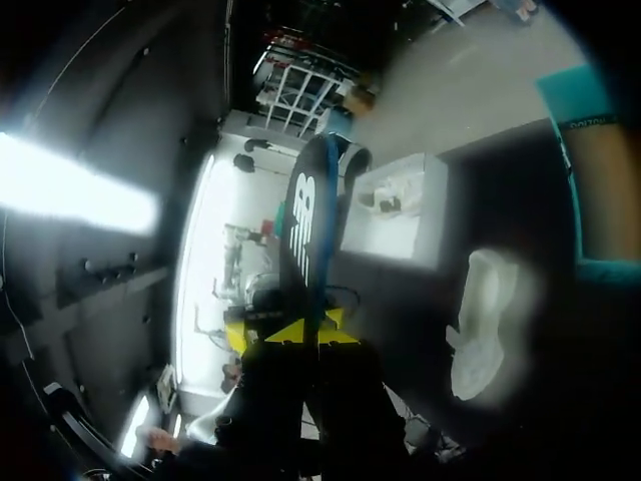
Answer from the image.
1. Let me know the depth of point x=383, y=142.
about 87.9 inches
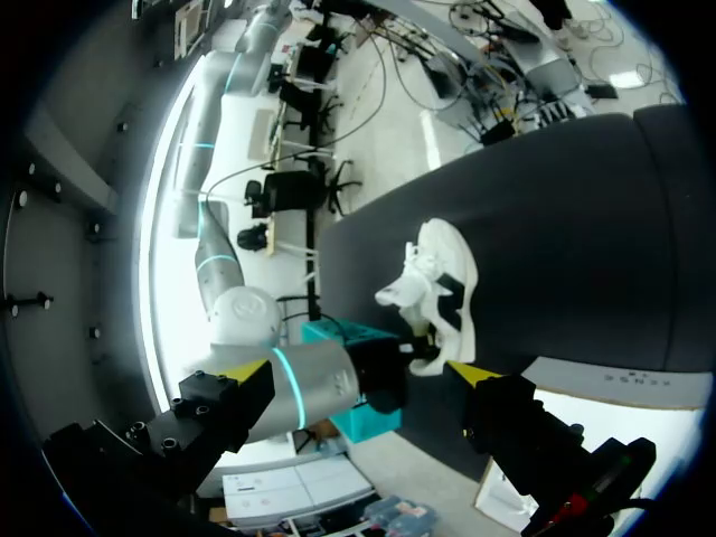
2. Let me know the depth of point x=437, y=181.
about 18.3 inches
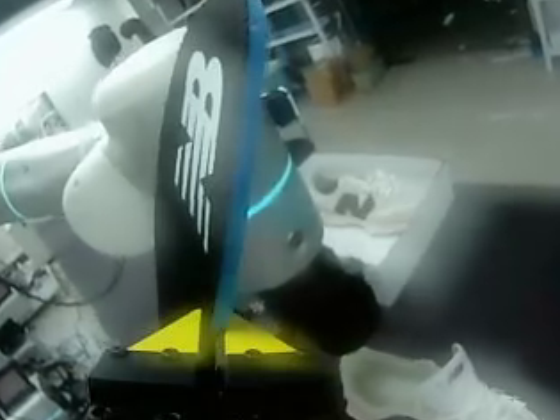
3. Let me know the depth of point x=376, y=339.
about 22.7 inches
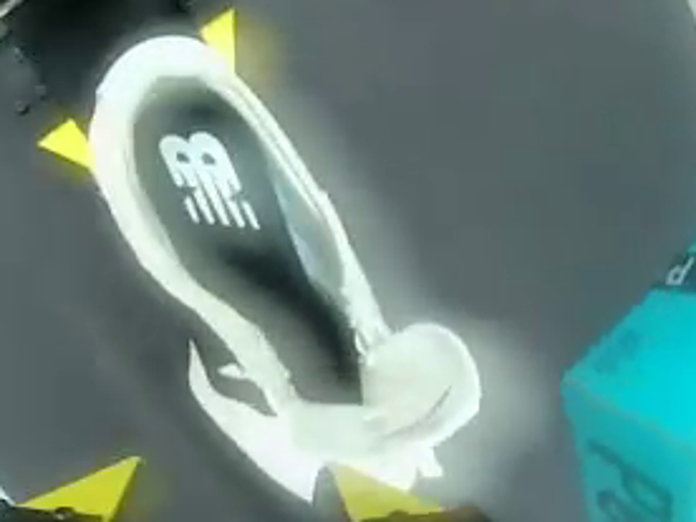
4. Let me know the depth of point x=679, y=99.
about 15.9 inches
